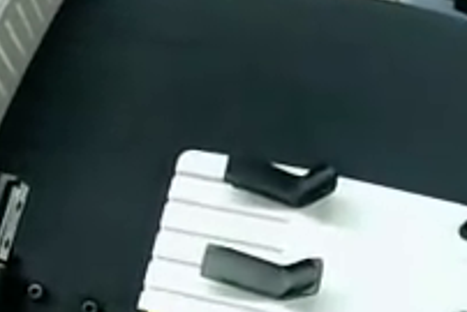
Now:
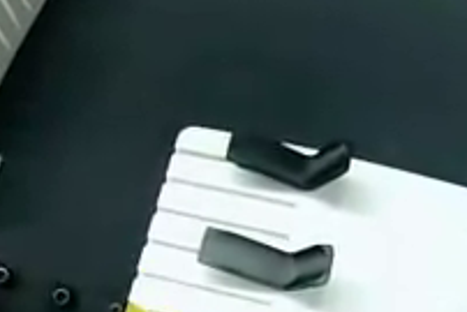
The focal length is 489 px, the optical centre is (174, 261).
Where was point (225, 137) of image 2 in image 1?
[222, 160]
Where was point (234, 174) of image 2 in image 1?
[231, 194]
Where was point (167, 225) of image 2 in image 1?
[171, 242]
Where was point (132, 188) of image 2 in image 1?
[138, 208]
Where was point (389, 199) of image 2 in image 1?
[374, 214]
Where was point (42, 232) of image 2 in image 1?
[54, 250]
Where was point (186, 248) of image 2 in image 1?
[189, 263]
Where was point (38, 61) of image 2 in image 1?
[43, 87]
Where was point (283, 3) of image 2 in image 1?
[273, 30]
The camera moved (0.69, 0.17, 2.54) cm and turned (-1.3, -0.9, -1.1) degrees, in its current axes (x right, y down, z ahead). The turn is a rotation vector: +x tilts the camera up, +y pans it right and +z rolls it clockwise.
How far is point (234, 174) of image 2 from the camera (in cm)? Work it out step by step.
Match in image 1: (231, 194)
Lens distortion: small
Without the rotation = (231, 194) rotated by (1.3, 0.9, 1.1) degrees = (240, 184)
Parallax in y = 184 − 174 = 10 px
Pixels from centre = 184 − 261 = -77 px
Depth = (focal length × move down − pixels from centre × move ahead) / parallax = (489 × 0.17 − (-77) × 2.54) / 10 = (83.13 − (-195.58)) / 10 = 278.71 / 10 = 27.9 cm
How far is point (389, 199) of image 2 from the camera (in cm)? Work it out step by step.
Match in image 1: (374, 214)
Lens distortion: too large to triangulate
Depth by eye ≈ 26.7 cm
